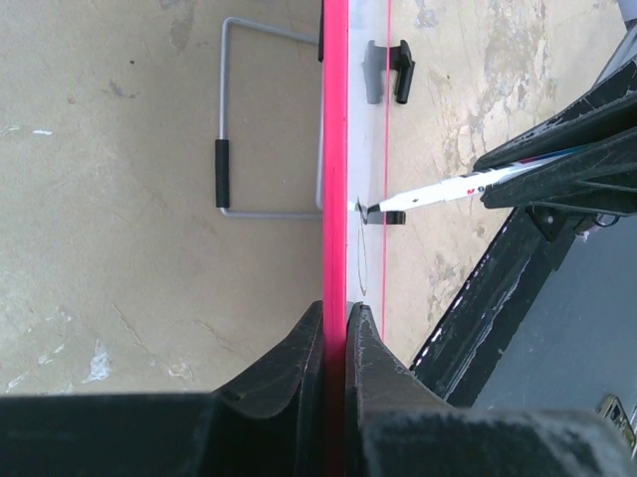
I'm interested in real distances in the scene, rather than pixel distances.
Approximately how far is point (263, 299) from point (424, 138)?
0.774 ft

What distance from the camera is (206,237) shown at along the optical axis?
34.3cm

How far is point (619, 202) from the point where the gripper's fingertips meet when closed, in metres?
0.144

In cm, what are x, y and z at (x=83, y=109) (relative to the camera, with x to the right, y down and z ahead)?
(-15.5, -8.5, 29.9)

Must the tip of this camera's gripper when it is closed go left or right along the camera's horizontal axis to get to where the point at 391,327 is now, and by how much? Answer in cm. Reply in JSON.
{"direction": "right", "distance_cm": 7.0}

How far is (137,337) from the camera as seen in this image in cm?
32.6

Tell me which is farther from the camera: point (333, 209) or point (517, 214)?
point (517, 214)

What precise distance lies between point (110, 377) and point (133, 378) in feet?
0.049

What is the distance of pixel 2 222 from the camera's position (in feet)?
0.932

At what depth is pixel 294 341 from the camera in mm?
105

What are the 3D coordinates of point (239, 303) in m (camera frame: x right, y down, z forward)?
(-0.064, 0.054, 0.359)

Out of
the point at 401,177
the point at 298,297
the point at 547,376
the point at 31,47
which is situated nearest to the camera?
the point at 31,47

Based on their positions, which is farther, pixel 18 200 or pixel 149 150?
pixel 149 150

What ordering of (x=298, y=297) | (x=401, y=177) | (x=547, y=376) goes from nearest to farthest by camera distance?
(x=298, y=297), (x=401, y=177), (x=547, y=376)

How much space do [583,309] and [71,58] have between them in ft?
2.261

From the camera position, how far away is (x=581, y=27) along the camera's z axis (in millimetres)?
563

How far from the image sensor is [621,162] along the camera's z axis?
0.493 feet

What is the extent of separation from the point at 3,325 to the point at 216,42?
242 millimetres

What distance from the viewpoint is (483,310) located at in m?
0.505

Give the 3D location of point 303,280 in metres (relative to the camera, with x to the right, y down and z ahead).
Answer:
(-0.013, 0.038, 0.385)

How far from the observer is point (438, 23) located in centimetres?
43.9

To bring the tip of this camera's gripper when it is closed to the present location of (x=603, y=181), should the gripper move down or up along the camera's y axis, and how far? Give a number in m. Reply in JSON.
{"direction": "up", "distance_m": 0.050}

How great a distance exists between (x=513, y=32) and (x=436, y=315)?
0.354 metres

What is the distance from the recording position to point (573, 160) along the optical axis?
16.1cm

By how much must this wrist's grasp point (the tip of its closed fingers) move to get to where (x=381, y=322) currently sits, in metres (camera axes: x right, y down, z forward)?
(0.058, 0.061, 0.287)

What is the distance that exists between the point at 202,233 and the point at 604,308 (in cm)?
64.3
